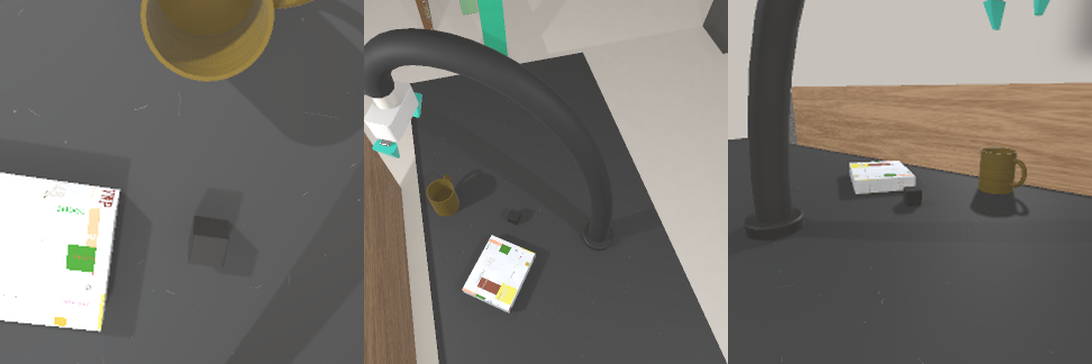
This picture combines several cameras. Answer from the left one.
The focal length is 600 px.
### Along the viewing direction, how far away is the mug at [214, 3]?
42.8 cm

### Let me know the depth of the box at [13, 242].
50.4 cm

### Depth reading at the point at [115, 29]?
44.4 cm

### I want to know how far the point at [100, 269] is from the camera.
51.8 cm

